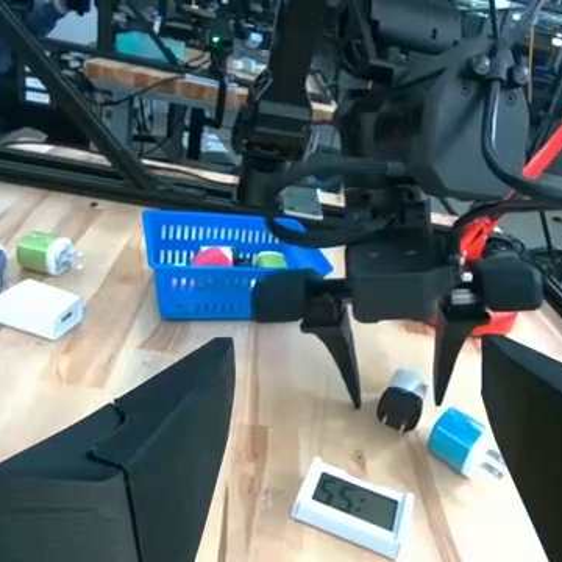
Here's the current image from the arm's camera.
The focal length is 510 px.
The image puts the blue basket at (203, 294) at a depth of 411 mm.
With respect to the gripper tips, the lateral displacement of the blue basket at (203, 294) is 105 mm to the left.
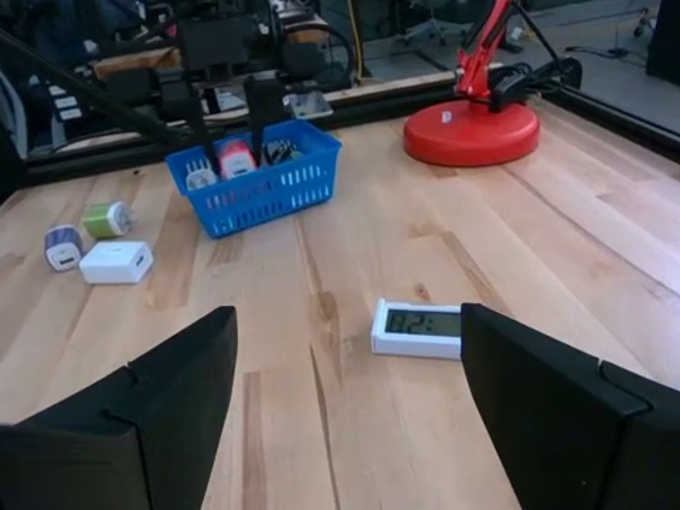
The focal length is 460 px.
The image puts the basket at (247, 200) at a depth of 414 mm.
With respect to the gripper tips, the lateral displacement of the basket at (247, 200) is 71 mm to the left.
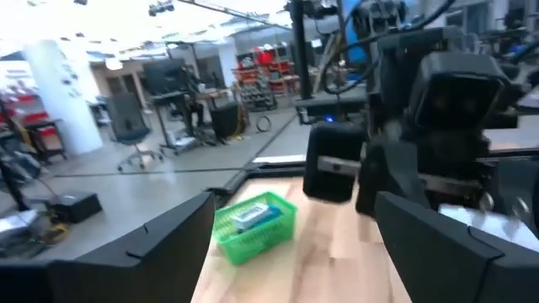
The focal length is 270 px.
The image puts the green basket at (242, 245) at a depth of 454 mm.
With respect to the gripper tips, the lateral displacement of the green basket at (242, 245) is 61 mm to the left.
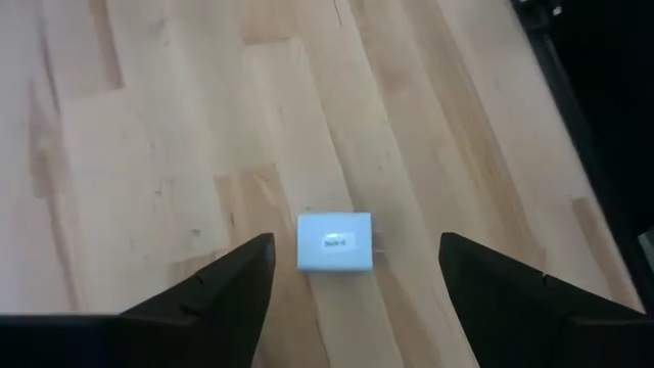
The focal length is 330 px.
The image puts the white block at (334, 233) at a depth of 203 mm.
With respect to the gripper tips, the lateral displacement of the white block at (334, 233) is 8 mm to the left.
